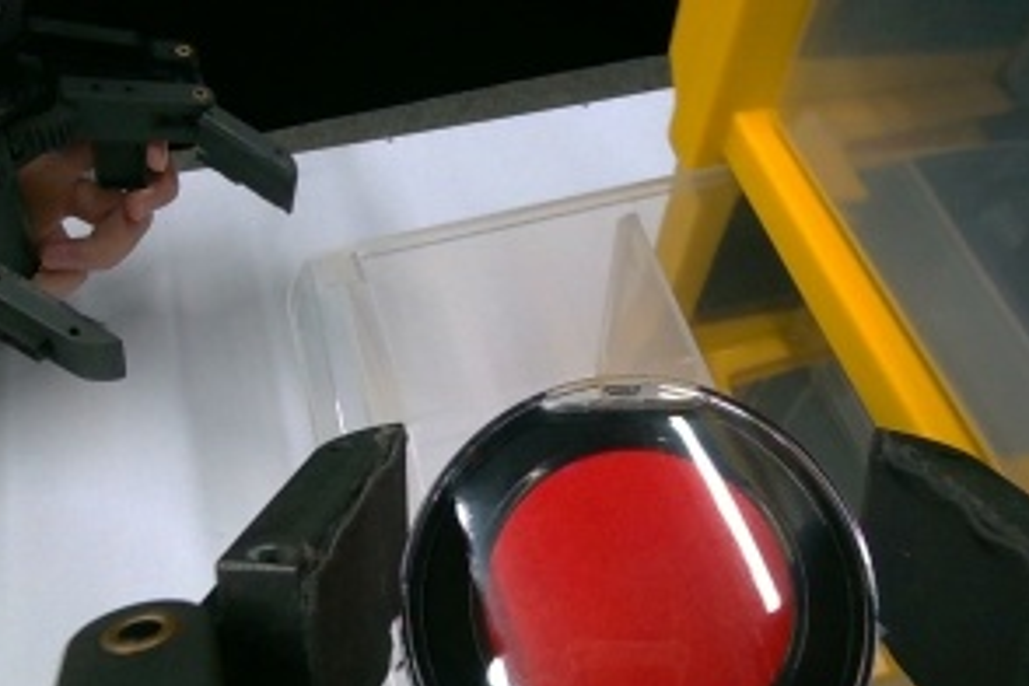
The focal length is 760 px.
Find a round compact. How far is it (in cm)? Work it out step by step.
Position in the image: (642, 593)
Edges: (403, 601), (872, 611)
Span in the image = sqrt((872 - 403)**2 + (611 - 601)**2) = 469 px
Real span ~ 5.0 cm
Distance = focal length * real span / span in the image = 760 * 5.0 / 469 = 8.1 cm
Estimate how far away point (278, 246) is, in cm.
40.9
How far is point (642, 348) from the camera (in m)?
0.189
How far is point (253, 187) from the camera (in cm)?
29.0
